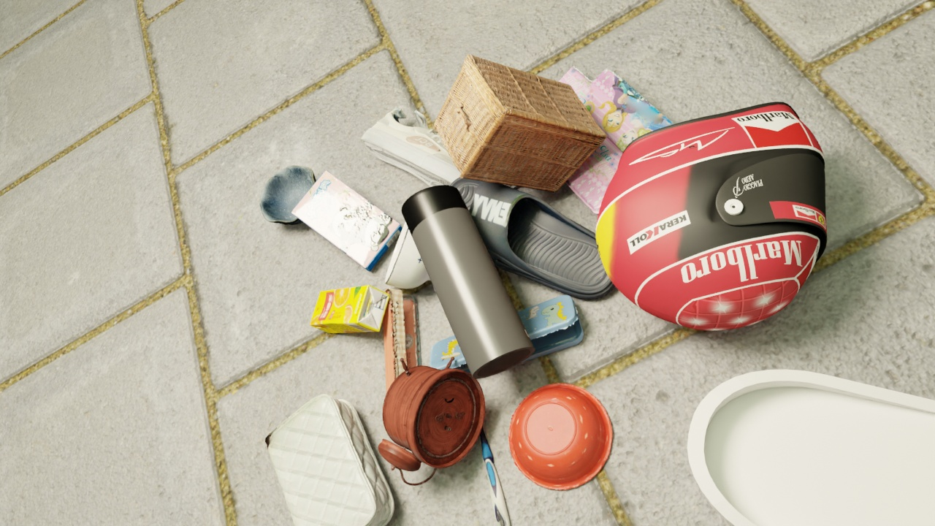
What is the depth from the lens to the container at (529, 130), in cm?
88.1
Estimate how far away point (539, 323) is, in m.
0.851
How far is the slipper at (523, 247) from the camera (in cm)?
88.9
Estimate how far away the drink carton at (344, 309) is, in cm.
96.6
